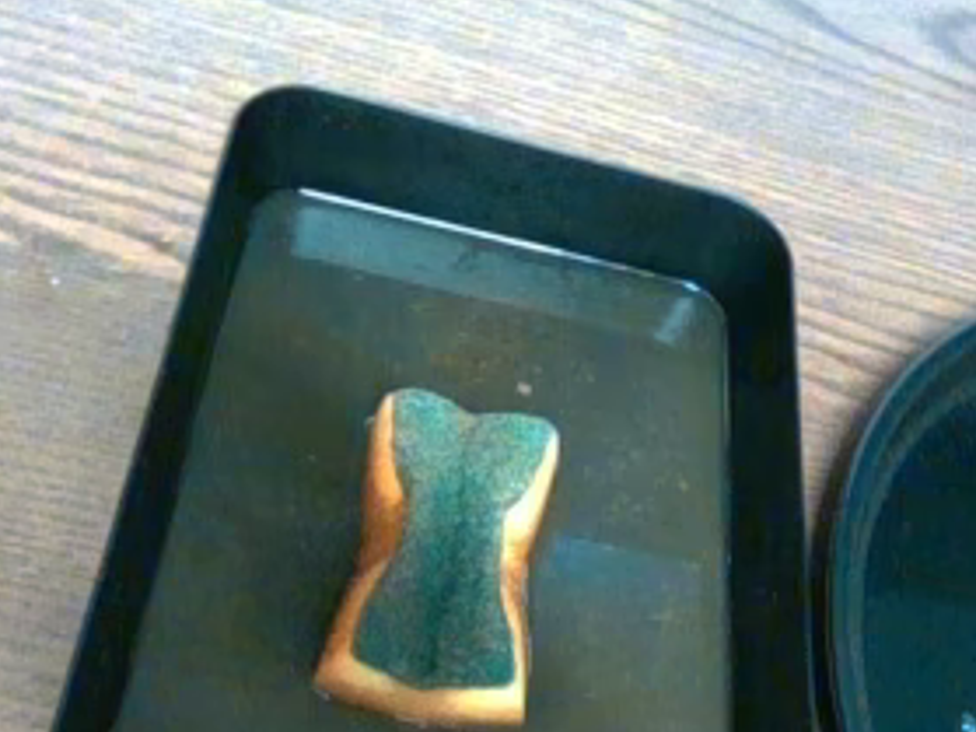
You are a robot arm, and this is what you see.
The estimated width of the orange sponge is 47 millimetres.
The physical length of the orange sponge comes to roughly 88 millimetres.
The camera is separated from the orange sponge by 301 millimetres.
